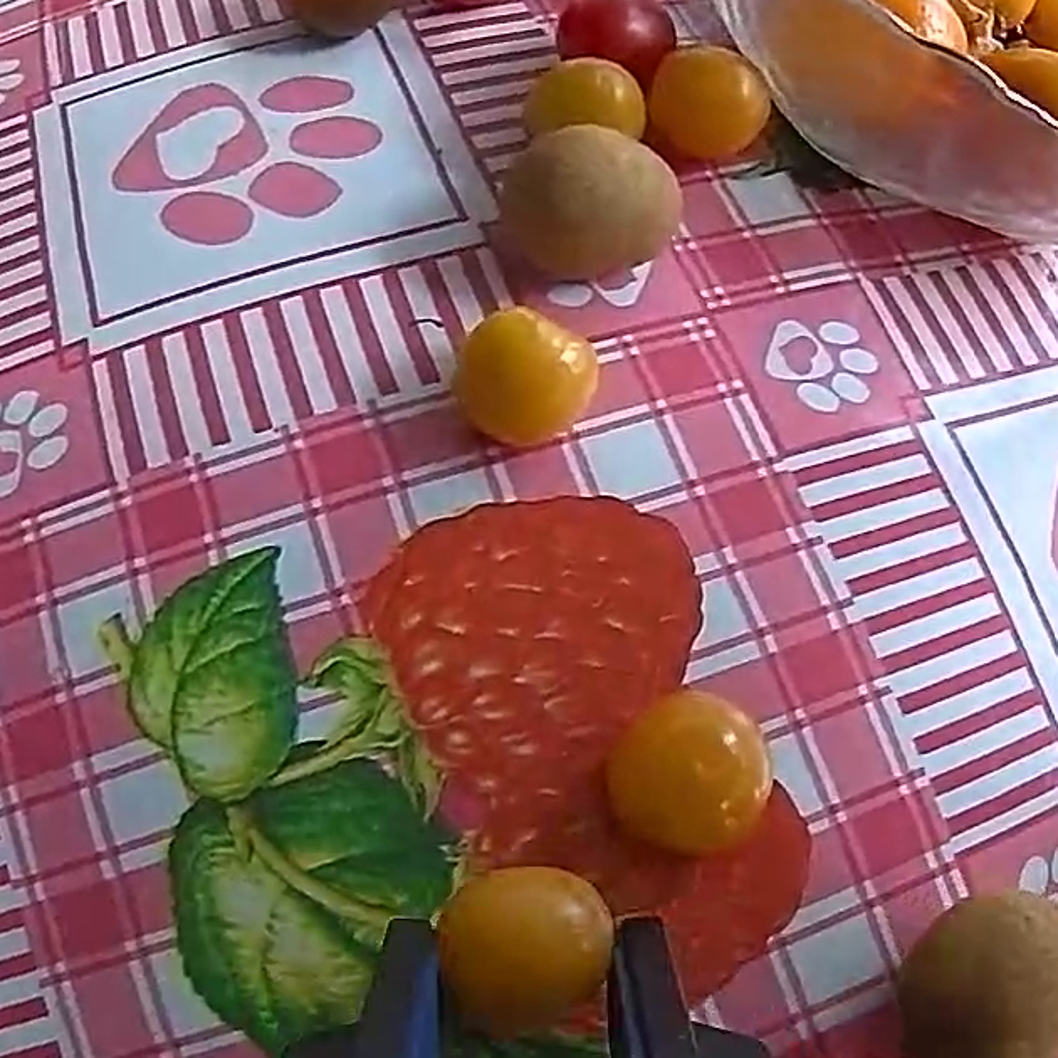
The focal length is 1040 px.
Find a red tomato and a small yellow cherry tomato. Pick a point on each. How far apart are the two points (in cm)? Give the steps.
Red tomato: at (605, 26), depth ≈ 15.9 cm
Small yellow cherry tomato: at (531, 373), depth ≈ 14.0 cm
Difference in the image plane ≈ 7.6 cm
Depth difference = 15.9 − 14.0 = 1.9 cm
Straight-line distance = √(difference in the image plane² + depth difference²) = √(7.6² + 1.9²) = 7.8 cm
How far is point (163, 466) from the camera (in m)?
0.148
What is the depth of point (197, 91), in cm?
17.0
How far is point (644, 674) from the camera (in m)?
0.146
